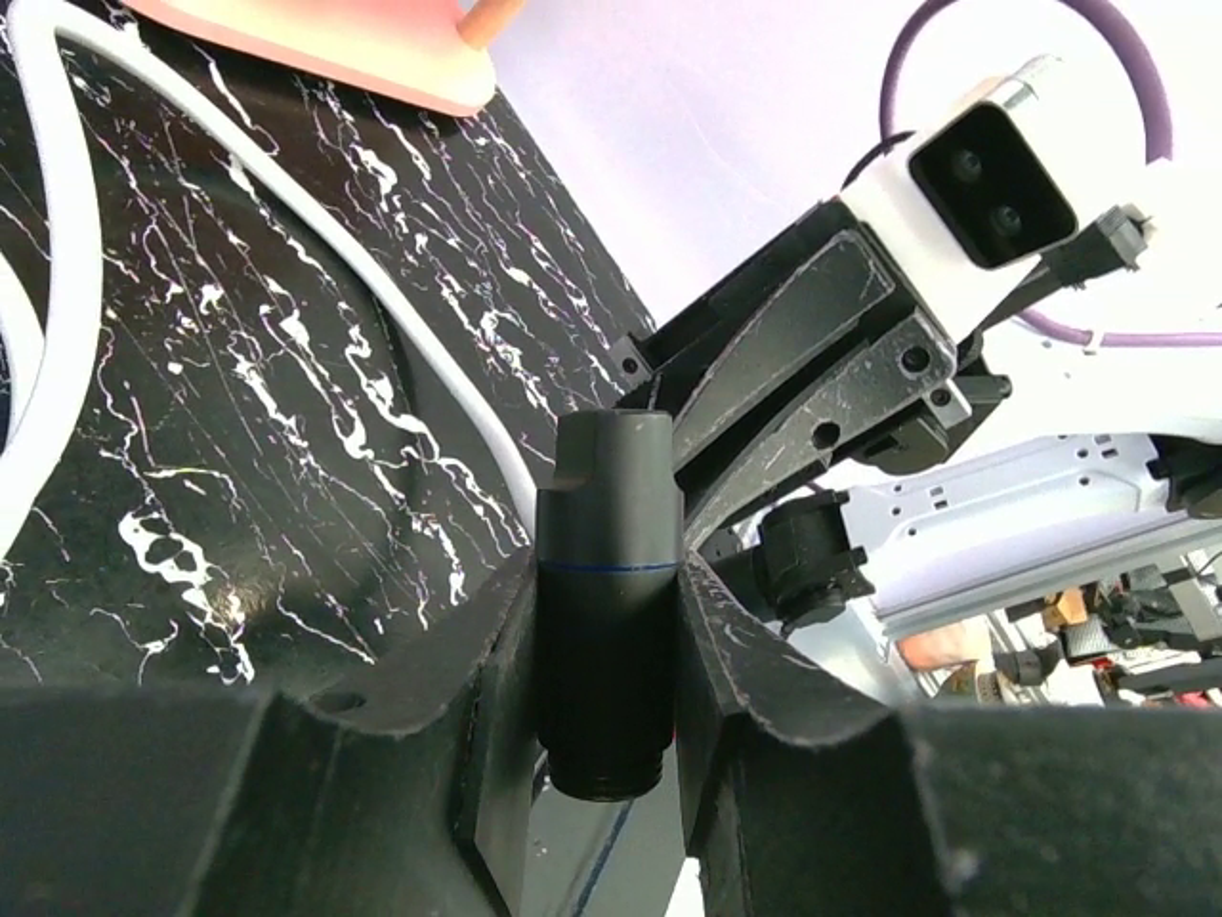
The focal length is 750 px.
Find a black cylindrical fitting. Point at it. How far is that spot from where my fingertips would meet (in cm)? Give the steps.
Where the fingertips would meet: at (604, 562), depth ≈ 14.9 cm
Black cylindrical fitting: at (608, 526), depth ≈ 11.7 cm
Forward = object depth - fingertip depth = 11.7 - 14.9 = -3.2 cm
Right of the fingertips ≈ 0.1 cm
Down from the fingertips ≈ -1.0 cm
Straight-line distance = √(forward² + right² + down²) = √((-3.2)² + 0.1² + (-1.0)²) = 3.4 cm
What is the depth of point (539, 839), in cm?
41.2
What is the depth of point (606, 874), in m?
0.433
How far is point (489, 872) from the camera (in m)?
0.078
